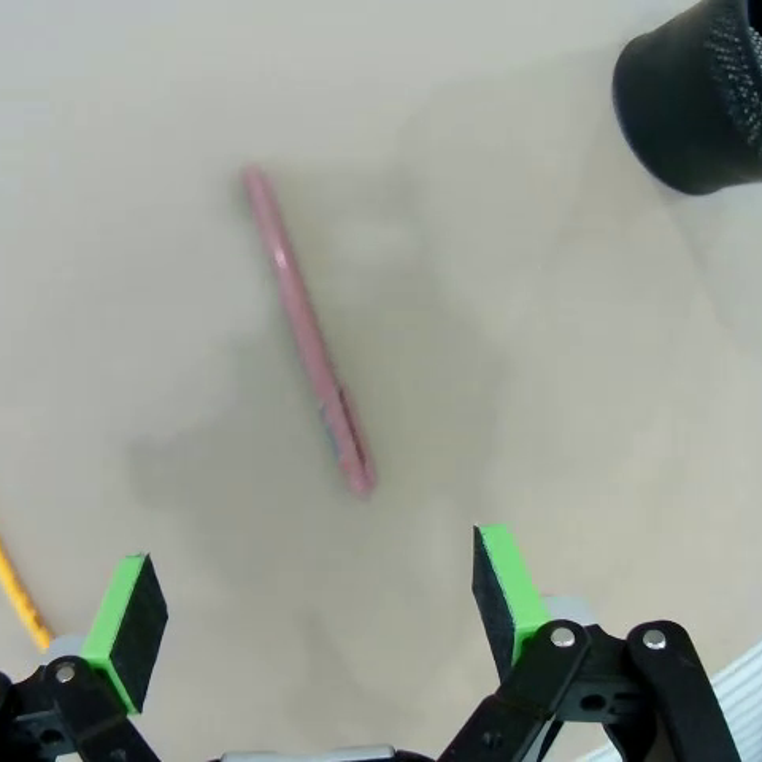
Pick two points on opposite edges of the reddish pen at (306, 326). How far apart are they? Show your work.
True size ≈ 14.5 cm
Edge pixels: (250, 166), (366, 494)
Size in pixels = √((366 - 250)² + (494 - 166)²) = 348 px
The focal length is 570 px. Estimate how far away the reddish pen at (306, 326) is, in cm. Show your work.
Depth = focal length × true size / size in pixels = 570 × 14.5 / 348 = 23.8 cm
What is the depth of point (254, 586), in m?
0.256
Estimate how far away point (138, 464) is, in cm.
24.4
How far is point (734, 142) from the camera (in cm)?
15.1
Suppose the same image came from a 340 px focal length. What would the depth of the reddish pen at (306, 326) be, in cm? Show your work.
Depth = focal length × true size / size in pixels = 340 × 14.5 / 348 = 14.2 cm
